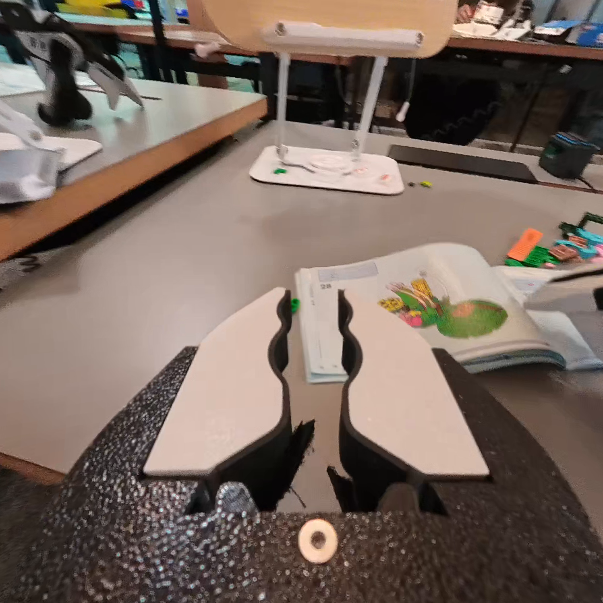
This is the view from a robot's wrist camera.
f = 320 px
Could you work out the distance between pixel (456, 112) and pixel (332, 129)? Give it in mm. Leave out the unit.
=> 1318
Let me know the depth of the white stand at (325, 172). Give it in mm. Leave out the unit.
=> 501
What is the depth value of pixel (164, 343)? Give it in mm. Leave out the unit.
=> 238
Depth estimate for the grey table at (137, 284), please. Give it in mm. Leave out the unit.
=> 288
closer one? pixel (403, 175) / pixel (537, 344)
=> pixel (537, 344)
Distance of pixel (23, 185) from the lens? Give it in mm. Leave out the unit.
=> 279
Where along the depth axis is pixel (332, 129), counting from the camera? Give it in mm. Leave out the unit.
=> 714
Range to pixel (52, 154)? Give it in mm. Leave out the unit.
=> 320
